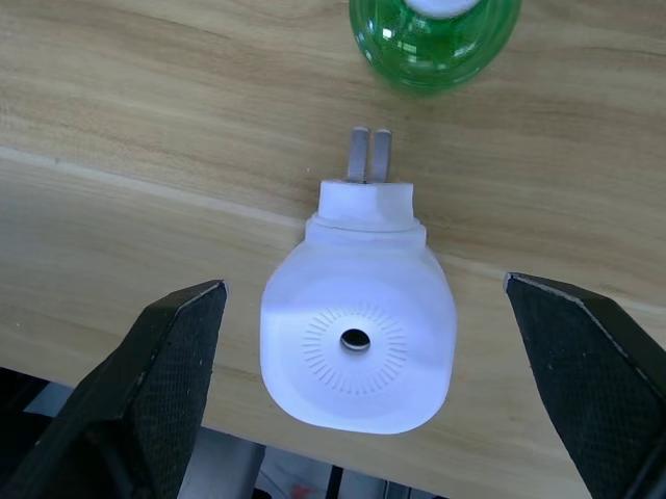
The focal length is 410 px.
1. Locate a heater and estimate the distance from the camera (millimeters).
x=359, y=321, 101mm
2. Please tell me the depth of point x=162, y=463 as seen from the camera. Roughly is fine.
Approximately 67mm.
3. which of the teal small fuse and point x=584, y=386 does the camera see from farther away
Teal small fuse not visible.
